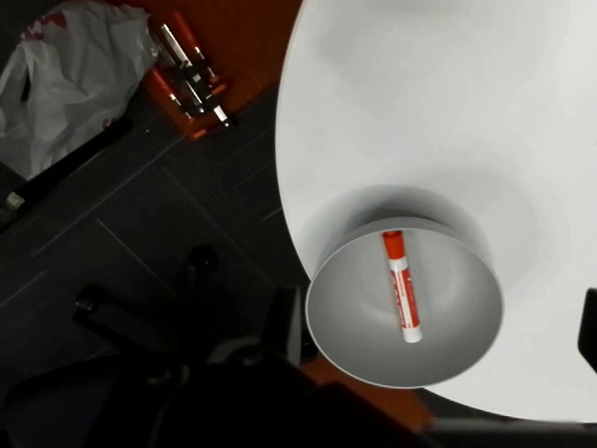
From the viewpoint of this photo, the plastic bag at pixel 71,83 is 92 centimetres away.
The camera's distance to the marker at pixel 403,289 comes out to 50 centimetres.
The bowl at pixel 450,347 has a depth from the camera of 51 centimetres.
